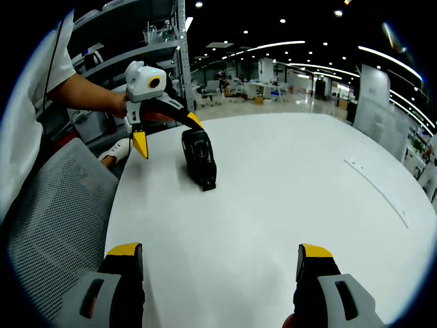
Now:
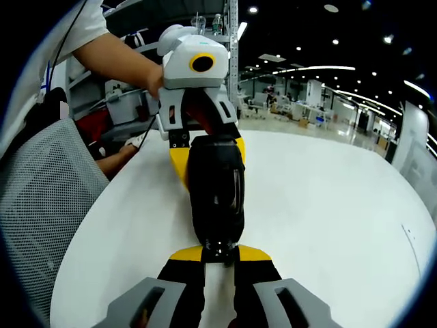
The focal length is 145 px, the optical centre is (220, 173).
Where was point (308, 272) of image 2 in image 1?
[263, 187]
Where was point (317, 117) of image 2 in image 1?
[272, 92]
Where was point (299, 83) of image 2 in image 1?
[250, 63]
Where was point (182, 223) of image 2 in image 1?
[185, 181]
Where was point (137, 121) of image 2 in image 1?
[106, 134]
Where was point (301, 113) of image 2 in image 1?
[255, 91]
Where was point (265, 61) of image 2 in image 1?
[214, 48]
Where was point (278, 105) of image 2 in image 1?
[232, 88]
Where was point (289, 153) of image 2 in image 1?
[242, 129]
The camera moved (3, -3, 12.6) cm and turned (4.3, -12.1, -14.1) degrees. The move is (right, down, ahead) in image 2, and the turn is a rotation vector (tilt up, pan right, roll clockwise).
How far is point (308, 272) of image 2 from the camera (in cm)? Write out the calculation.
Match in image 1: (263, 187)
Lens distortion: too large to triangulate
Estimated depth ≈ 9.4 cm
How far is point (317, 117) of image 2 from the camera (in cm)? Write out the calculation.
Match in image 1: (272, 92)
Lens distortion: too large to triangulate
Estimated depth ≈ 359.3 cm
